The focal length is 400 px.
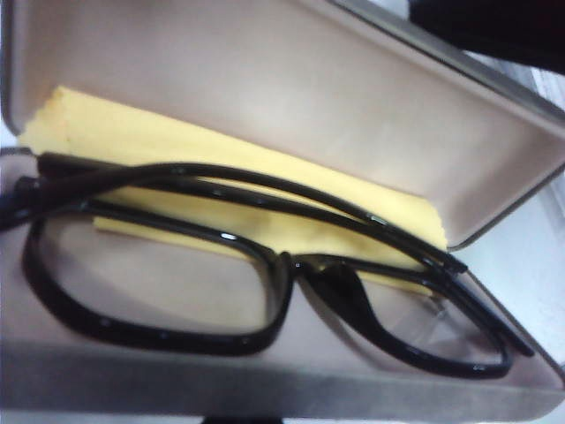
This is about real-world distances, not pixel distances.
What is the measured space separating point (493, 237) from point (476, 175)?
0.05 metres

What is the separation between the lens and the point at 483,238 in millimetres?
184

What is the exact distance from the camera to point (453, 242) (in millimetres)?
166

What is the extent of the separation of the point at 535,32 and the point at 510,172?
0.182 ft

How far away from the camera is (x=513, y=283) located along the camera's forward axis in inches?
7.49

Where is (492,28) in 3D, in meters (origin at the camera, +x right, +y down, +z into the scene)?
(0.054, -0.049, 0.108)

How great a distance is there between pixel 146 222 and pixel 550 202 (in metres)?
0.20

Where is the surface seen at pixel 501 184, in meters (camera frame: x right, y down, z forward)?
(0.078, -0.011, 0.149)

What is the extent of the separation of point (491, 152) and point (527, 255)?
0.08m

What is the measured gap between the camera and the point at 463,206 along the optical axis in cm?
15.7

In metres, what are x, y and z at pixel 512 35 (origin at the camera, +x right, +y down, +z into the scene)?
(0.059, -0.047, 0.107)

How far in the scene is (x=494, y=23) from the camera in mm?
107

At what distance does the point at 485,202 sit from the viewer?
0.503ft

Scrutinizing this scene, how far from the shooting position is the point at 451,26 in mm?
111

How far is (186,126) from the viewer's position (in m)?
0.12

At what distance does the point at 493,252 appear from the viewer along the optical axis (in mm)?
186
